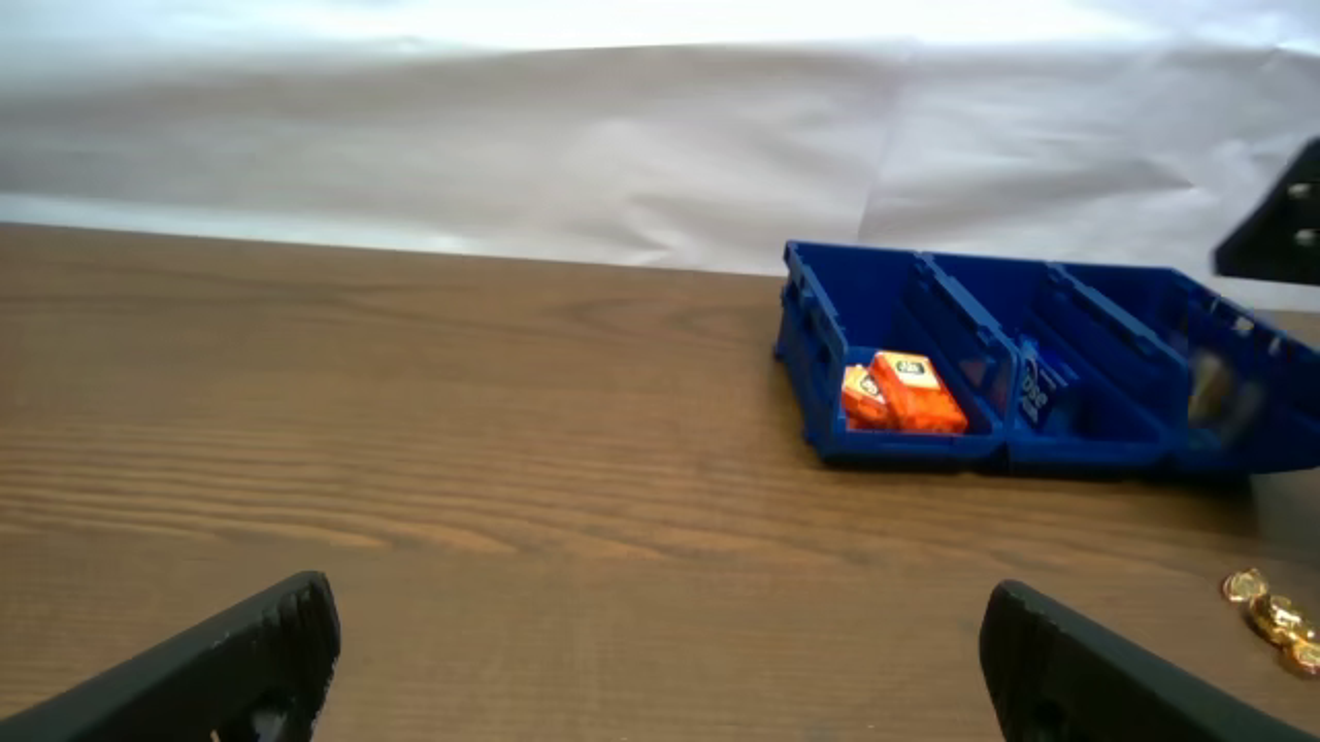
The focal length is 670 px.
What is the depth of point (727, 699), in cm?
26.5
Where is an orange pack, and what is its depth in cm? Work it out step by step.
Pixel: (929, 413)
Endpoints: (894, 353), (937, 431)
Apparent size = sqrt((937 - 894)**2 + (431 - 353)**2) = 89 px
True size ~ 5.3 cm
Depth = focal length * true size / apparent size = 670 * 5.3 / 89 = 39.9 cm
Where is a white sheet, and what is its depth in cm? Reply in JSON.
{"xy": [566, 130], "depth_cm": 53.6}
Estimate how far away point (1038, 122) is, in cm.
53.2
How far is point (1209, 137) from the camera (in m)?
0.54
